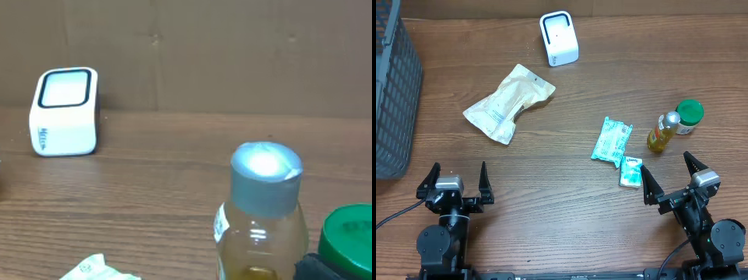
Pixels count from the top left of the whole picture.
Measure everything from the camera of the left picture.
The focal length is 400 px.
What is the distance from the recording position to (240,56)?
0.594 m

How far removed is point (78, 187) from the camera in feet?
1.495

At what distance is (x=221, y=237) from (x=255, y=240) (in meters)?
0.018

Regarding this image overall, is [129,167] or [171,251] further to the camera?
[129,167]

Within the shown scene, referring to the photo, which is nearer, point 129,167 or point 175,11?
point 129,167

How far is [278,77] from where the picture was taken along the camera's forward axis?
60.0 cm

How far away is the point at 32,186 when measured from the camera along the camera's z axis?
0.455 m

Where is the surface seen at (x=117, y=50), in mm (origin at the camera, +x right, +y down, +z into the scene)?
(-109, -142, 620)

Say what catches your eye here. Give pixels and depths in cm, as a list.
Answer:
- yellow bottle (256,251): 19.2 cm
- brown cardboard wall (208,7): 57.0 cm
- white barcode scanner (64,112): 50.4 cm

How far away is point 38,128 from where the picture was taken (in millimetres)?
499

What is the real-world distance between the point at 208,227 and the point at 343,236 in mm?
152

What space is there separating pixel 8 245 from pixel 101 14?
1.247 ft

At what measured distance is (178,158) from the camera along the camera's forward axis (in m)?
0.514

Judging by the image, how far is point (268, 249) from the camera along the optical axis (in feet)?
0.629

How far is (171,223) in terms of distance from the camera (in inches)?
15.75

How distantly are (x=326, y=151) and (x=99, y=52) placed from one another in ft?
1.176

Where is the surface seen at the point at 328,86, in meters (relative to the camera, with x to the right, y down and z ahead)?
(0.193, -0.075, 0.594)

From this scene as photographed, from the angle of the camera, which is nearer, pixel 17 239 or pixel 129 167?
pixel 17 239
